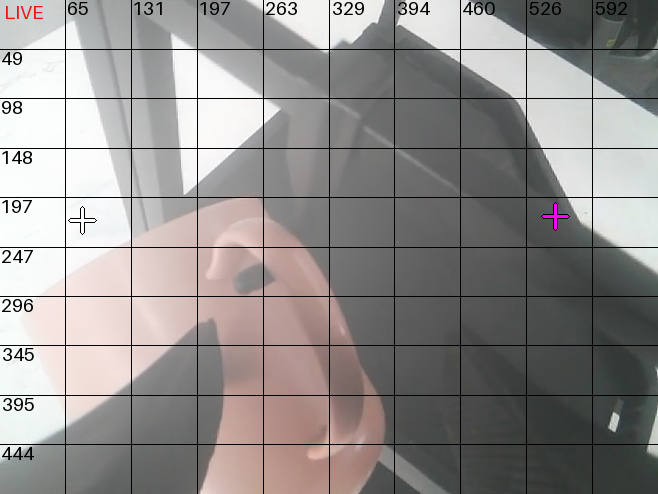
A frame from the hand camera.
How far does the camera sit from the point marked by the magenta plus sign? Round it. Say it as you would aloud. nine centimetres
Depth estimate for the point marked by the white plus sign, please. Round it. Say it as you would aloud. forty-two centimetres
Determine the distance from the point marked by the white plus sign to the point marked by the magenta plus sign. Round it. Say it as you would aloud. forty-one centimetres
